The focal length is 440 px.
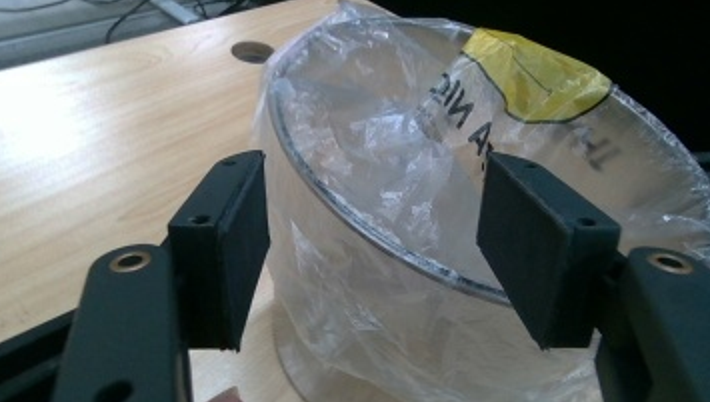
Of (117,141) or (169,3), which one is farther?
(169,3)

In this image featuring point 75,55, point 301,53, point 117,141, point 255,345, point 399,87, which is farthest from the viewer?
point 75,55

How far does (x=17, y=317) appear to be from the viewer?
0.759 feet

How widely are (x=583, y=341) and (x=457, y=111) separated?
0.13 metres

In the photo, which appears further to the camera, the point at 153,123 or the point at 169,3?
the point at 169,3

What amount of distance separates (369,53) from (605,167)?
0.386ft

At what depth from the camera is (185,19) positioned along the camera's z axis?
1.63 meters

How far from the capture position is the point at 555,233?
7.8cm

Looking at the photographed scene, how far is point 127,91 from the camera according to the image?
1.256 feet

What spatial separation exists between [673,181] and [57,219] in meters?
0.34

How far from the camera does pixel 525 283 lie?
0.287 feet

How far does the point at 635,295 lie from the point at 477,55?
159 mm

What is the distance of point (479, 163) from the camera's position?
0.20 m

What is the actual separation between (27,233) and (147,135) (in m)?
0.12

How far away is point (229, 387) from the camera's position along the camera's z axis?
0.23 metres

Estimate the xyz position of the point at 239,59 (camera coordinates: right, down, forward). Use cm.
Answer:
(-12.3, -15.1, 45.8)

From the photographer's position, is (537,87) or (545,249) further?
(537,87)

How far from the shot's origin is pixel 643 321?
0.206 ft

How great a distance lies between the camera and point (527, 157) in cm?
20.5

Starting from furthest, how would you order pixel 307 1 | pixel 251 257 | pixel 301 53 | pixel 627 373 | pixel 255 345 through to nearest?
1. pixel 307 1
2. pixel 255 345
3. pixel 301 53
4. pixel 251 257
5. pixel 627 373

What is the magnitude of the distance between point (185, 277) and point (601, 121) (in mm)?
196

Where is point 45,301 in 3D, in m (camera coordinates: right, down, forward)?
(-0.174, 0.056, 0.240)

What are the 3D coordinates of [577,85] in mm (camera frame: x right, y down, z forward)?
(105, -55, 205)
